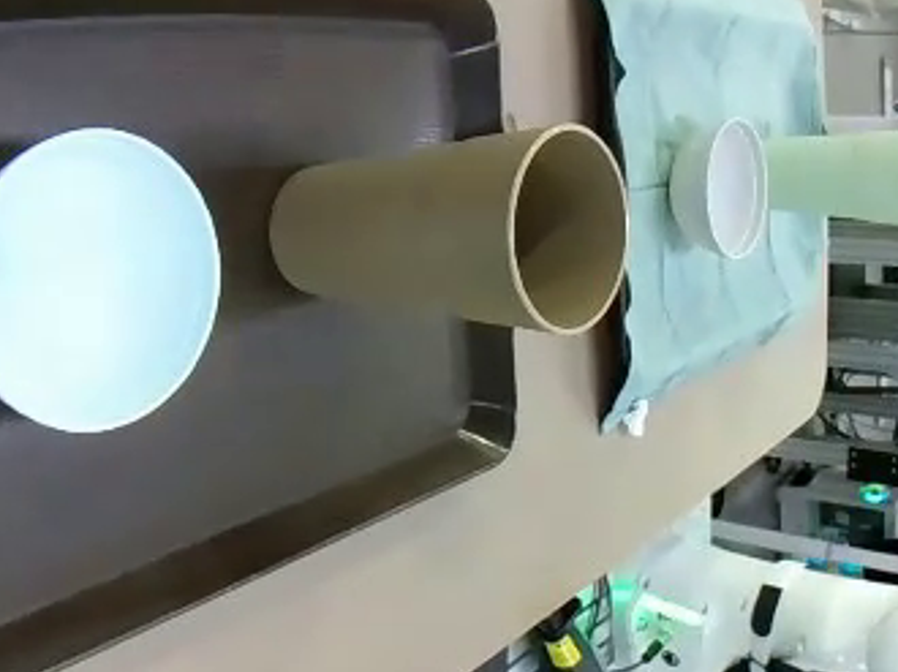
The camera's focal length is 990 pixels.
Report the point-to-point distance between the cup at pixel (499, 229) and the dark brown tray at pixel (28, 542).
24.1 cm.
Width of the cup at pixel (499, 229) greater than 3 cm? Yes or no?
Yes.
